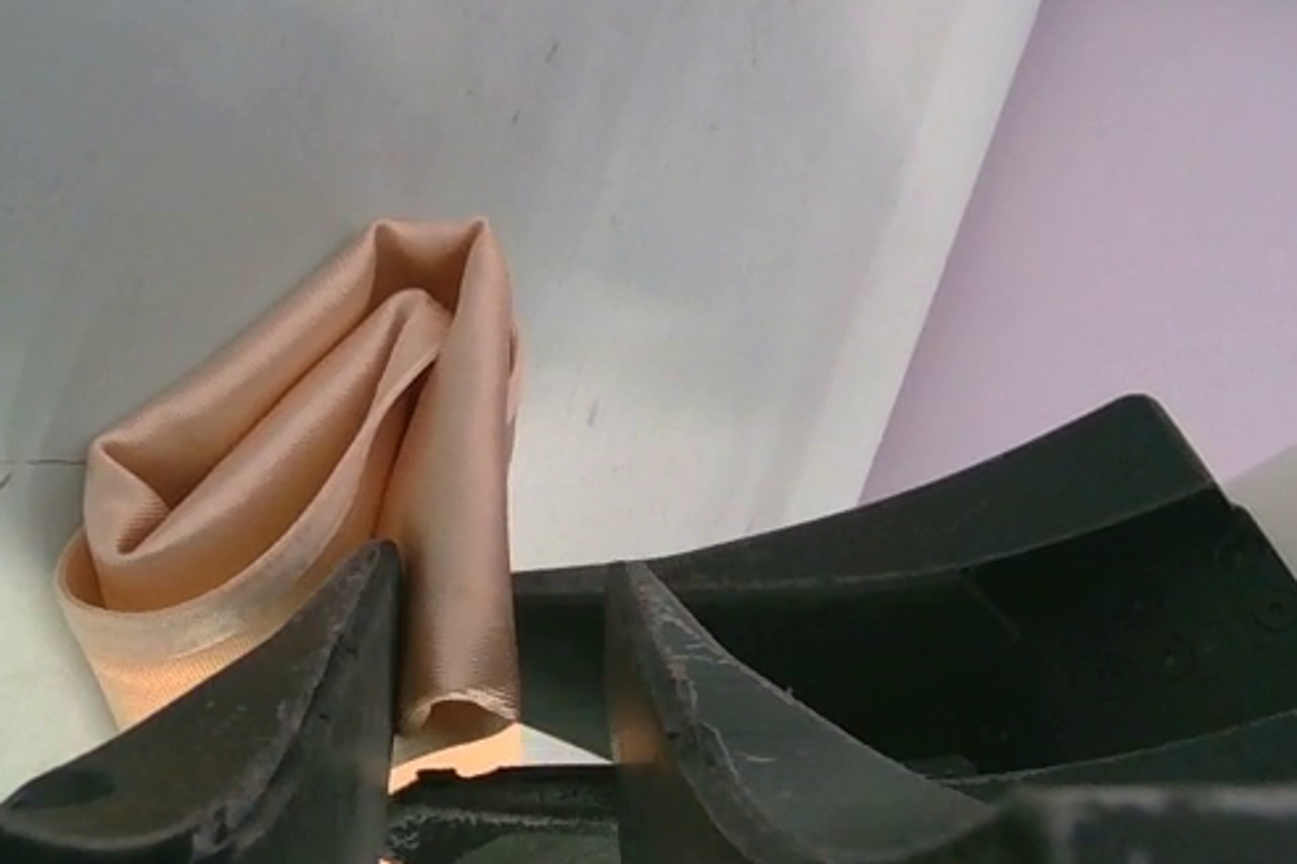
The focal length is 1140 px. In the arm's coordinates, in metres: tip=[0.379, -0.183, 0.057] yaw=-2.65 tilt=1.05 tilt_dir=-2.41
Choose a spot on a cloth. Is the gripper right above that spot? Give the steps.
Cloth: at (326, 442)
Where the gripper would land: (503, 583)
Offset right in the picture: about -0.001 m
Offset up in the picture: about 0.014 m
Picture right, in the arm's axes = (cos(yaw), sin(yaw)) = (cos(-2.65), sin(-2.65)) = (-0.882, -0.472)
Picture up, in the arm's axes = (-sin(yaw), cos(yaw)) = (0.472, -0.882)
Move = offset right * picture right + offset up * picture up = -0.001 * (-0.882, -0.472) + 0.014 * (0.472, -0.882) = (0.007, -0.012) m
Goal = tip + move = (0.379, -0.183) + (0.007, -0.012) = (0.386, -0.195) m
Length of the move = sqrt(0.007^2 + (-0.012)^2) = 0.014 m
Lined up (within 0.02 m)? 0.014 < 0.02, so yes
